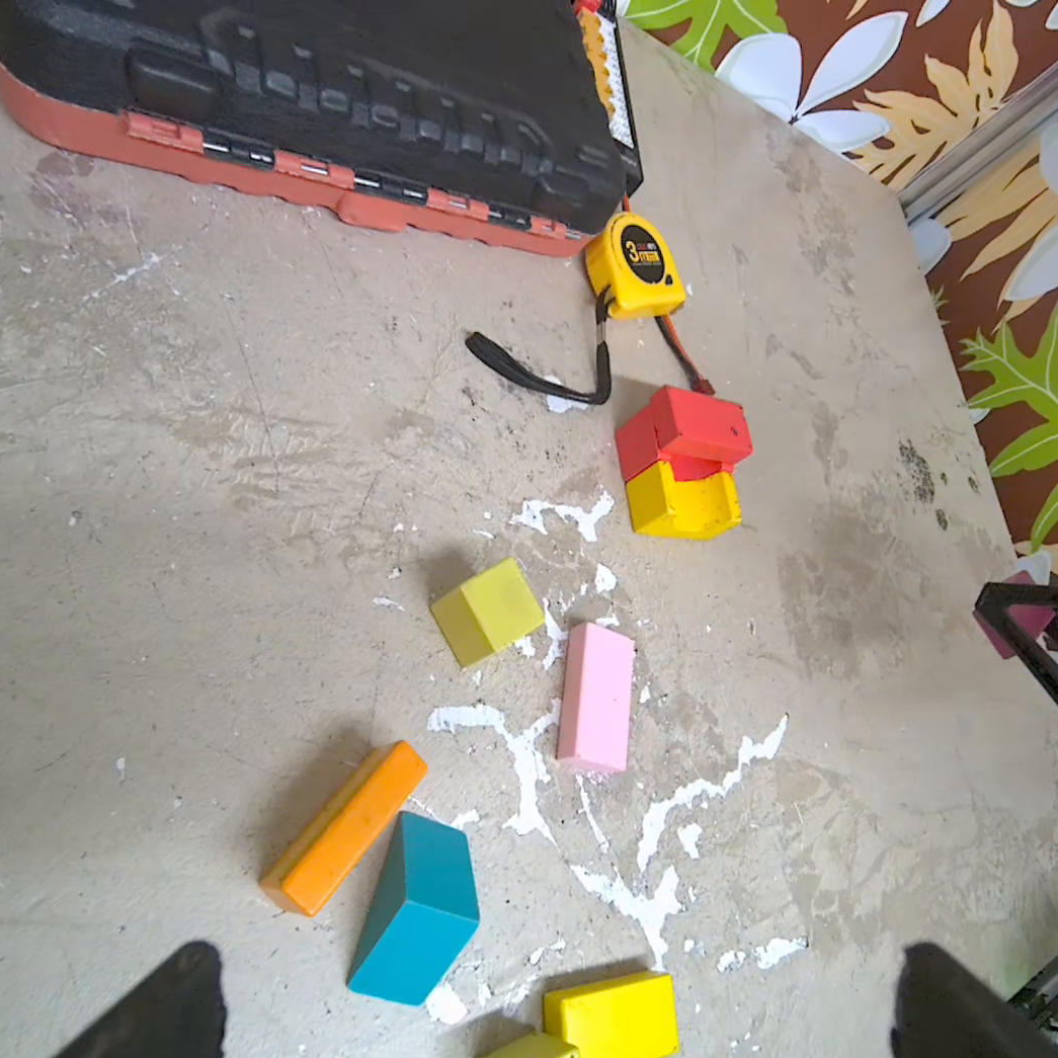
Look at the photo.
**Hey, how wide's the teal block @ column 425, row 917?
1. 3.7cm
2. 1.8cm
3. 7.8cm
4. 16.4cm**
1

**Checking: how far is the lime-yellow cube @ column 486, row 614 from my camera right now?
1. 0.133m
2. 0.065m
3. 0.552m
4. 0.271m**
4

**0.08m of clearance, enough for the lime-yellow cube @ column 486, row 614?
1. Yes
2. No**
1

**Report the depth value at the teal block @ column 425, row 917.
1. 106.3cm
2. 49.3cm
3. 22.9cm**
3

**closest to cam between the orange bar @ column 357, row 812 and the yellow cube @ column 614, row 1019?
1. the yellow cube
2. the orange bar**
2

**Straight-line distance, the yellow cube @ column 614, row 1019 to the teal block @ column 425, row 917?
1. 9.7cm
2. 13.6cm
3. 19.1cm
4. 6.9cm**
1

